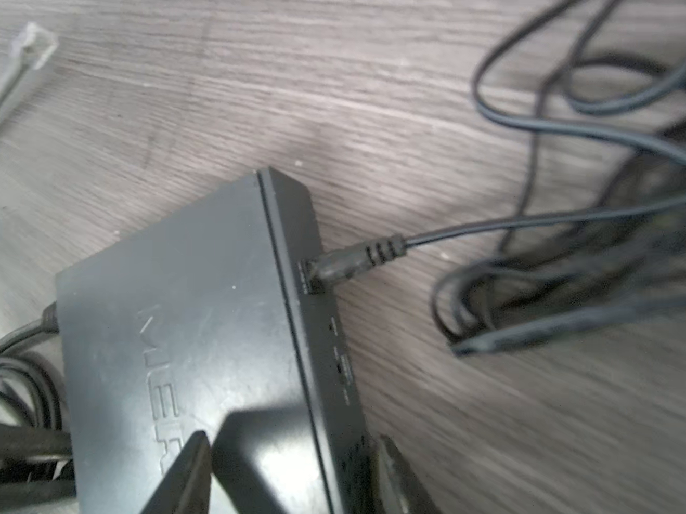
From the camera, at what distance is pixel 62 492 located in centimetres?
11.8

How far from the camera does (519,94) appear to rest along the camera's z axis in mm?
95

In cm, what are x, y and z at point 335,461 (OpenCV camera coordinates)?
(-0.2, 4.5, 8.3)

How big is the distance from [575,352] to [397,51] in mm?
88

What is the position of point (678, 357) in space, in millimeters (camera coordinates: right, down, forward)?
(68, 19, 82)

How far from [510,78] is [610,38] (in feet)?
0.067

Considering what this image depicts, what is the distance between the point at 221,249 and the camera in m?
0.095

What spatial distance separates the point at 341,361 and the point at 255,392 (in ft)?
0.081

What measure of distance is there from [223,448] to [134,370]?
0.040 meters

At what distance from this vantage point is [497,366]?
0.304 ft

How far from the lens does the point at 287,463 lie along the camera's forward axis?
85 millimetres

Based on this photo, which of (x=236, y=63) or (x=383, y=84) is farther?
(x=236, y=63)

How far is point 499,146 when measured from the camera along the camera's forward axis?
9.5 cm

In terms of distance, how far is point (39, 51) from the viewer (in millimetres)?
161

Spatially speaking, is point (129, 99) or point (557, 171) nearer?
point (557, 171)

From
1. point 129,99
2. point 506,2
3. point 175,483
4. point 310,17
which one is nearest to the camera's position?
point 175,483

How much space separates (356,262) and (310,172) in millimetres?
36

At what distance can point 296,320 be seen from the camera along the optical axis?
8.7cm

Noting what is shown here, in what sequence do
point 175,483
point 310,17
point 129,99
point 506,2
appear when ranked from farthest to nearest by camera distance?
1. point 129,99
2. point 310,17
3. point 506,2
4. point 175,483

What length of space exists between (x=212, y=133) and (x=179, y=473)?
10.6cm

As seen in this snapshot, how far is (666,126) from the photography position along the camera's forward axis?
0.279 feet

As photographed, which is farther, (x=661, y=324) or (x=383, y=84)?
(x=383, y=84)

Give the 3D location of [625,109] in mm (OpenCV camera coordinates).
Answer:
(62, -31, 87)
